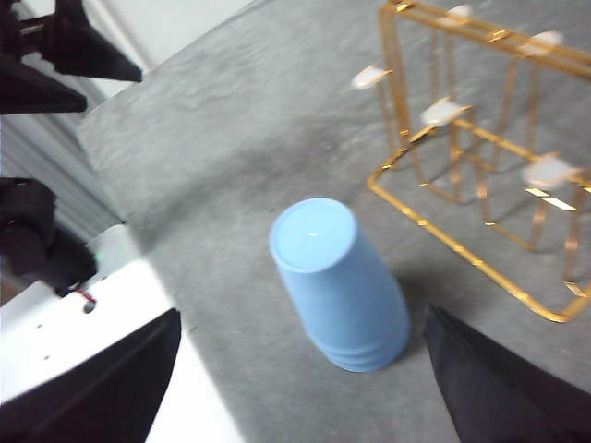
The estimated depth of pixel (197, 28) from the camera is 0.835 meters.
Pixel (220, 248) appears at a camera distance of 0.483 meters.
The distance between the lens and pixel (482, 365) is 0.089 meters.
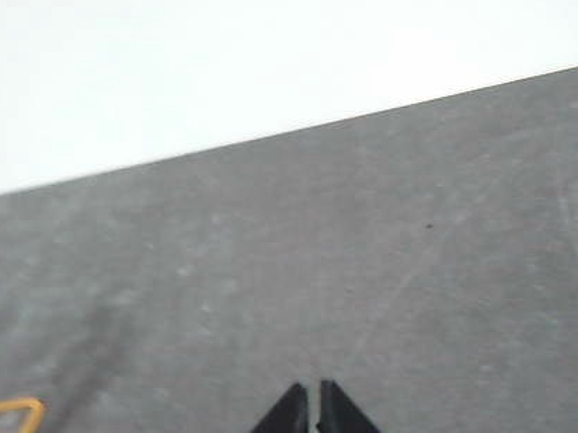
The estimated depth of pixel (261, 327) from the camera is 0.388 meters.
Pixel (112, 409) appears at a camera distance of 0.350 meters.
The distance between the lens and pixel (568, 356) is 0.305 meters.
